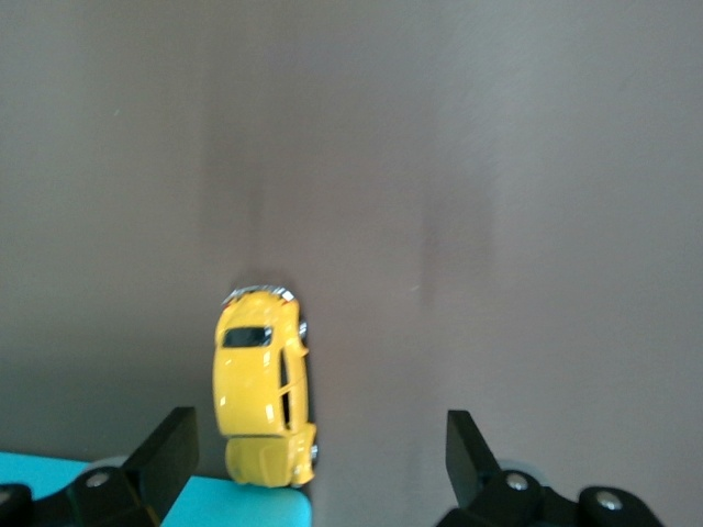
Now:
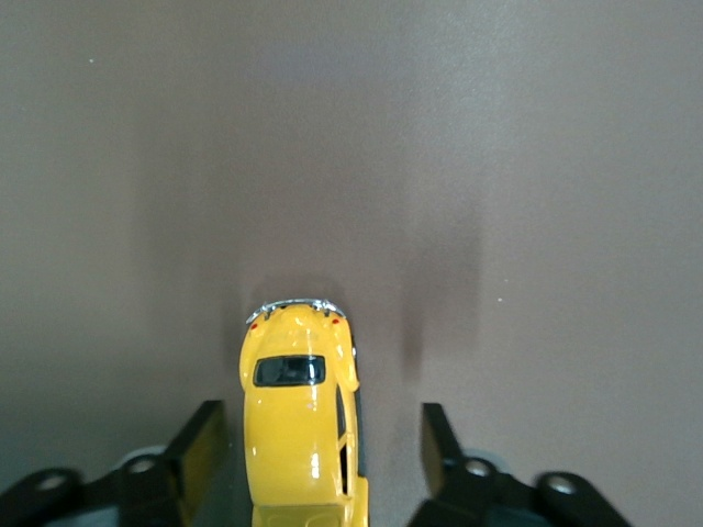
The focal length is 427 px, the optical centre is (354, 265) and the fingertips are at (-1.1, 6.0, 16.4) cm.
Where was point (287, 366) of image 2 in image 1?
[246, 334]
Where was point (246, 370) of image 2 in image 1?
[218, 336]
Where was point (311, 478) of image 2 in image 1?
[262, 416]
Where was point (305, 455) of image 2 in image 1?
[259, 400]
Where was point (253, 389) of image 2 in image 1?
[221, 350]
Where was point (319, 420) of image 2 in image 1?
[267, 373]
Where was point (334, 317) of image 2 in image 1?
[284, 300]
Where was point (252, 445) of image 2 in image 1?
[220, 390]
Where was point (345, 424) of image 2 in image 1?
[289, 377]
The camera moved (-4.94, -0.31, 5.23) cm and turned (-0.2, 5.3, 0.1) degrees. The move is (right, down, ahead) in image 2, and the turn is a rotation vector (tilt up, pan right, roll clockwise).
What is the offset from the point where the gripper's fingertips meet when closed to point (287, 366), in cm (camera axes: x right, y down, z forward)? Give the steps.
Same point in image 1: (246, 334)
Lens distortion: small
Corrected for the turn = (246, 334) rotated by (0.2, -5.3, -0.1) degrees = (203, 335)
Shift in x = 203 - 287 = -84 px
Pixels from centre = 203 - 354 = -151 px
Depth = (focal length * move right - pixels from centre * move ahead) / shift = (427 * (-4.94) - (-151) * 5.23) / (-84) = (-2109.38 - (-789.73)) / (-84) = -1319.65 / (-84) = 15.7 cm
Right of the camera = (x - centre x) * depth / focal length = (287 - 354) * 15.7 / 427 = -2.5 cm
Down from the camera = (y - centre y) * depth / focal length = (366 - 265) * 15.7 / 427 = 3.7 cm
From the fingertips = (right, down, depth) - fingertips = (-2.5, 3.7, 15.7) - (-1.1, 6.0, 16.4) = (-1.4, -2.3, -0.7) cm
Would closing now pinch that exact spot? no
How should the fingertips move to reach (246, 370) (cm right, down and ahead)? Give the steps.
Same point in image 1: (218, 336)
Lens distortion: small
Corrected for the turn = (218, 336) rotated by (0.2, -5.3, -0.1) degrees = (173, 337)
Shift in x = 173 - 246 = -73 px
Pixels from centre = 173 - 354 = -181 px
Depth = (focal length * move right - pixels from centre * move ahead) / shift = (427 * (-4.94) - (-181) * 5.23) / (-73) = (-2109.38 - (-946.63)) / (-73) = -1162.75 / (-73) = 15.9 cm
Right of the camera = (x - centre x) * depth / focal length = (246 - 354) * 15.9 / 427 = -4.0 cm
Down from the camera = (y - centre y) * depth / focal length = (370 - 265) * 15.9 / 427 = 3.9 cm
From the fingertips = (right, down, depth) - fingertips = (-4.0, 3.9, 15.9) - (-1.1, 6.0, 16.4) = (-2.9, -2.1, -0.5) cm
Would closing now pinch that exact spot? no
